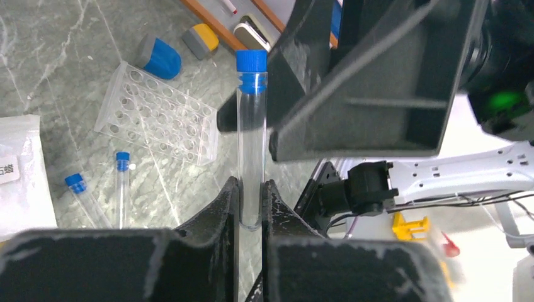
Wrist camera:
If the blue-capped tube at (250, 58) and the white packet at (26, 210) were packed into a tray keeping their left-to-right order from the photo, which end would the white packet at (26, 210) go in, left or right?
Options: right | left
left
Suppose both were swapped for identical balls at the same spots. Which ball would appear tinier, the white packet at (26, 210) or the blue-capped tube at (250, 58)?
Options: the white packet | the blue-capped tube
the white packet
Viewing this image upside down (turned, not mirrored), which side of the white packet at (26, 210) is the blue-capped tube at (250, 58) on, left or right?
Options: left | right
left
